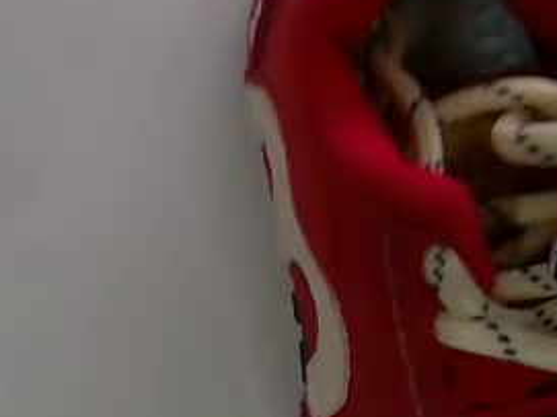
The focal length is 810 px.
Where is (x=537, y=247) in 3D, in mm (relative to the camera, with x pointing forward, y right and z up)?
(128, 39, -6)

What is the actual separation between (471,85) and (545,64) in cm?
1.2

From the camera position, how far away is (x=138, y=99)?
0.509ft

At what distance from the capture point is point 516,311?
12.2 centimetres

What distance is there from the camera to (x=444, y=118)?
13.1cm

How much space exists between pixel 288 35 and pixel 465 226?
1.62 inches

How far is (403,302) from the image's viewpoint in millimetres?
127

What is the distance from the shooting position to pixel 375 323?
132 millimetres

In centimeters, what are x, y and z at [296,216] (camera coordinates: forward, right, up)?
(13.8, 0.3, -0.1)

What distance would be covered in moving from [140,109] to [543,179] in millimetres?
74

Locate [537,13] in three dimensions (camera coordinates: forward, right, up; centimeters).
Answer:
(13.0, 4.0, 3.1)

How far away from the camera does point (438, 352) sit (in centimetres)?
12.8

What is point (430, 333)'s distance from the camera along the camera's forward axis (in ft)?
0.42

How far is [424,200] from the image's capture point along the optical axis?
11.7 cm

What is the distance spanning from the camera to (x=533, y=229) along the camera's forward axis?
0.420ft

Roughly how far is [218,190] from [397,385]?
0.05 metres
